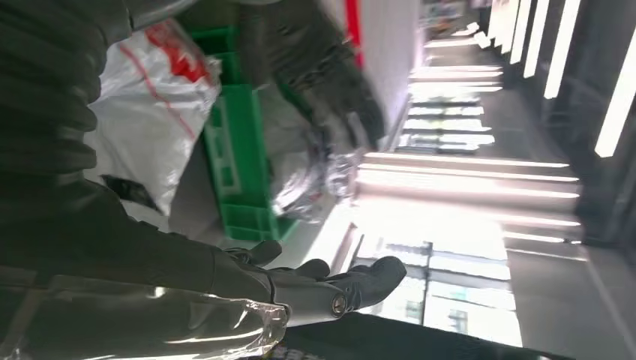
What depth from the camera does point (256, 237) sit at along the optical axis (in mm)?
602

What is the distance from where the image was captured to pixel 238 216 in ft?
1.93

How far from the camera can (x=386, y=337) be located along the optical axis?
0.929ft
